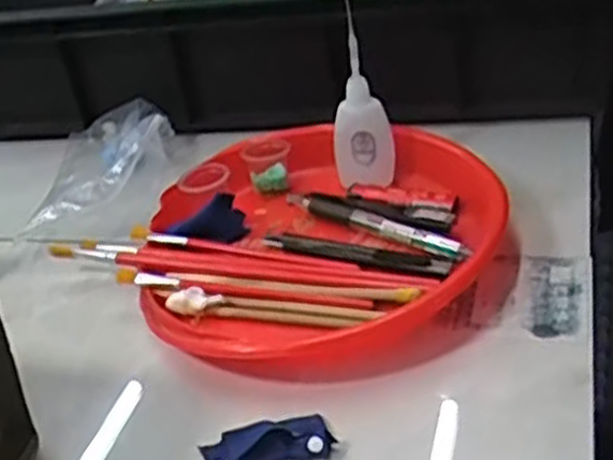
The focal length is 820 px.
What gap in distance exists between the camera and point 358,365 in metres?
0.458

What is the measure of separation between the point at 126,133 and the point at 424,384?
13.52 inches

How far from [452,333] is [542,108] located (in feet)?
0.851

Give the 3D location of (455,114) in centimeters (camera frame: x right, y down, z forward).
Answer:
(12.4, -9.6, 68.3)

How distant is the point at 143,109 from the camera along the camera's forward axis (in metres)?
0.704

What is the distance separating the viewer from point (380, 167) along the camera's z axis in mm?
620

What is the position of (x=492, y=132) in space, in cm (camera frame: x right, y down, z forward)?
(15.5, -8.1, 68.4)

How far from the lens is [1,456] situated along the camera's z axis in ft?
1.385

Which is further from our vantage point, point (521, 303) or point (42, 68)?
point (42, 68)

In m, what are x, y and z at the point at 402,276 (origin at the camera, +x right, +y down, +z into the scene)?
(0.059, 0.029, 0.511)

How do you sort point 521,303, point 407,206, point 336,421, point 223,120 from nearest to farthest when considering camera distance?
point 336,421
point 521,303
point 407,206
point 223,120

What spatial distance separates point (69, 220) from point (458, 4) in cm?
33.8

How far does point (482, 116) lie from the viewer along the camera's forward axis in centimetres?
68.0

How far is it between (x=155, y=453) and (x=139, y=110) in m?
0.340

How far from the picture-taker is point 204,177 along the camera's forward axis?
60.5 cm

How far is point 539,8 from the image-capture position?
654mm

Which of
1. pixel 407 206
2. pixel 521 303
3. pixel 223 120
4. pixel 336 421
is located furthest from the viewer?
pixel 223 120

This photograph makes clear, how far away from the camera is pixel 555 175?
2.249ft

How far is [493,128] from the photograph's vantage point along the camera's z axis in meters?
0.679

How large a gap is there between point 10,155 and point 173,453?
0.445m

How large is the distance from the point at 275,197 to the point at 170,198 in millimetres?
78

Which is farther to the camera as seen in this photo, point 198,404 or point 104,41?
point 104,41
